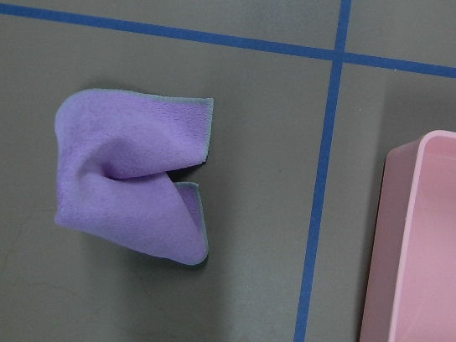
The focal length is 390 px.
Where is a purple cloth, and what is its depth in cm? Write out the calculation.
Pixel: (130, 175)
Opposite edges: (128, 247), (134, 92)
Size in the image = √((134 − 128)² + (247 − 92)²) = 155 px
Actual size ≈ 14.0 cm
Depth = focal length × actual size / size in the image = 390 × 14.0 / 155 = 35.2 cm
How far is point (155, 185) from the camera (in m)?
0.343
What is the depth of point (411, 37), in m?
0.383
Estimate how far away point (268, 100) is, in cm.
37.9
